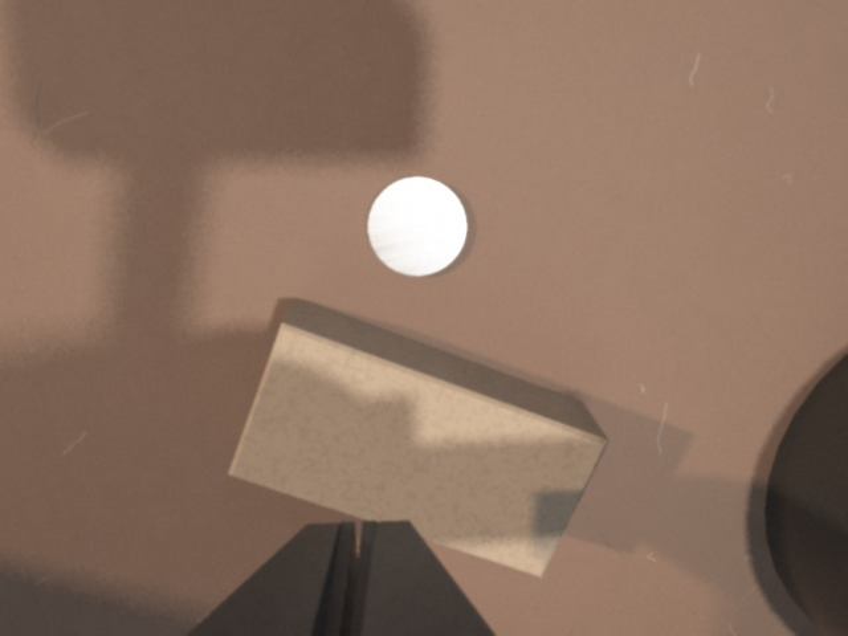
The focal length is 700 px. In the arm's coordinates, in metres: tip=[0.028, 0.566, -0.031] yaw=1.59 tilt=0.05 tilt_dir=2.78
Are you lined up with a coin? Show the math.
Coin: pixel (416, 225)
Spot straight below the gripper: (369, 465)
Error right in the picture: about 0.011 m
Error up in the picture: about 0.044 m
Picture right, in the arm's axes = (cos(yaw), sin(yaw)) = (cos(1.59), sin(1.59)) = (-0.019, 1.000)
Picture up, in the arm's axes = (-sin(yaw), cos(yaw)) = (-1.000, -0.019)
Move = error right * picture right + error up * picture up = 0.011 * (-0.019, 1.000) + 0.044 * (-1.000, -0.019) = (-0.044, 0.010) m
Target = tip + move = (0.028, 0.566) + (-0.044, 0.010) = (-0.016, 0.576) m
Length of the move = sqrt((-0.044)^2 + 0.010^2) = 0.045 m
Lined up (within 0.02 m)? 0.045 >= 0.02, so no
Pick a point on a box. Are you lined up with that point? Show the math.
Box: pixel (418, 439)
Spot straight below the gripper: (369, 465)
Error right in the picture: about 0.009 m
Error up in the picture: about 0.006 m
Picture right, in the arm's axes = (cos(yaw), sin(yaw)) = (cos(1.59), sin(1.59)) = (-0.019, 1.000)
Picture up, in the arm's axes = (-sin(yaw), cos(yaw)) = (-1.000, -0.019)
Move = error right * picture right + error up * picture up = 0.009 * (-0.019, 1.000) + 0.006 * (-1.000, -0.019) = (-0.006, 0.009) m
Target = tip + move = (0.028, 0.566) + (-0.006, 0.009) = (0.022, 0.575) m
Length of the move = sqrt((-0.006)^2 + 0.009^2) = 0.011 m
Lined up (within 0.02 m)? 0.011 < 0.02, so yes
